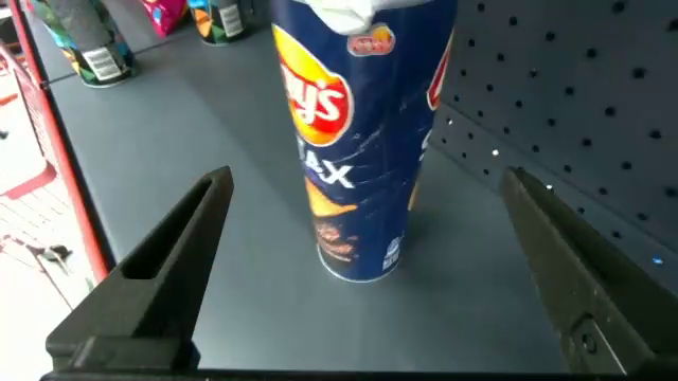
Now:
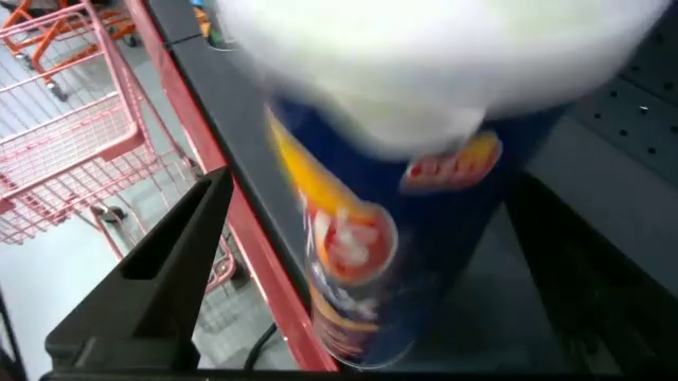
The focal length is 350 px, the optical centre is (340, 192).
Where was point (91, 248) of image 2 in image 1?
[33, 290]
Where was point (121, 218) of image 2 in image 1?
[63, 256]
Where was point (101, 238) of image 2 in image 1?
[43, 279]
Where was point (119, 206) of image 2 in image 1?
[62, 244]
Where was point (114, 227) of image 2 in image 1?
[58, 265]
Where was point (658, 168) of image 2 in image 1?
[469, 168]
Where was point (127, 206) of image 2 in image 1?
[72, 243]
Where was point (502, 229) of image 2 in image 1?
hidden
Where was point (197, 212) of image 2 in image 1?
on the gripper
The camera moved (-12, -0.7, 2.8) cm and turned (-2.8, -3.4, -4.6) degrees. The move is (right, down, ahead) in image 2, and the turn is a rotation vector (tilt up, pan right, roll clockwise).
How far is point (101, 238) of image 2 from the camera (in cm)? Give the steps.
Match in image 1: (43, 279)
Lens distortion: small
With the camera's turn undone = (43, 279) rotated by (2.8, 3.4, 4.6) degrees = (75, 236)
Disparity in x = 75 − 101 = -26 px
Pixels from centre = 75 − 340 = -265 px
Depth = (focal length × move right − pixels from centre × move ahead) ÷ disparity = (350 × (-12) − (-265) × 2.8) ÷ (-26) = (-4200 − (-742)) ÷ (-26) = -3458 ÷ (-26) = 133.0 cm
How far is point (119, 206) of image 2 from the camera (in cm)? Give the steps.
Match in image 1: (62, 244)
Lens distortion: small
With the camera's turn undone = (62, 244) rotated by (2.8, 3.4, 4.6) degrees = (93, 204)
Disparity in x = 93 − 119 = -26 px
Pixels from centre = 93 − 340 = -247 px
Depth = (focal length × move right − pixels from centre × move ahead) ÷ disparity = (350 × (-12) − (-247) × 2.8) ÷ (-26) = (-4200 − (-691.6)) ÷ (-26) = -3508.4 ÷ (-26) = 134.9 cm
